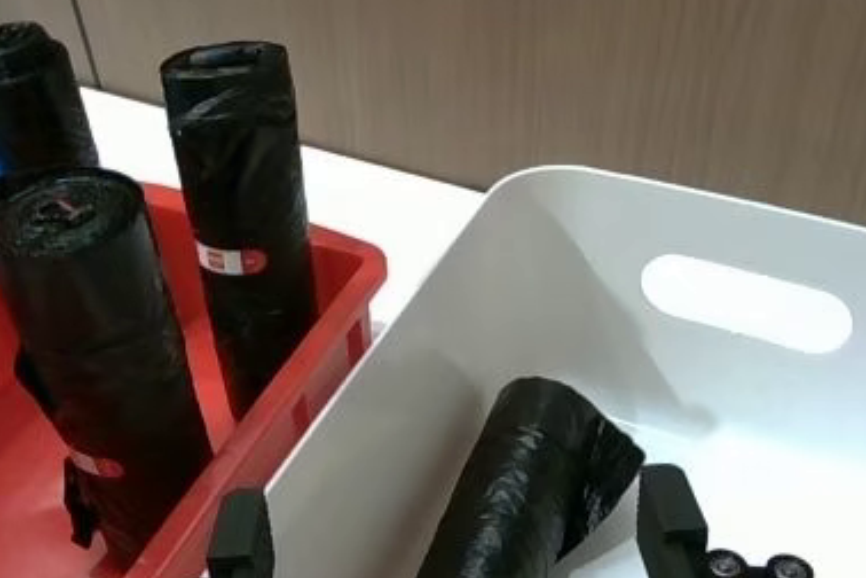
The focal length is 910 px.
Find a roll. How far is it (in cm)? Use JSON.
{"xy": [225, 90], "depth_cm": 31.5}
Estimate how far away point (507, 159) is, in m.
0.528
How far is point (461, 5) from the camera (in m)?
0.482
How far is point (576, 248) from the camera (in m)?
0.365
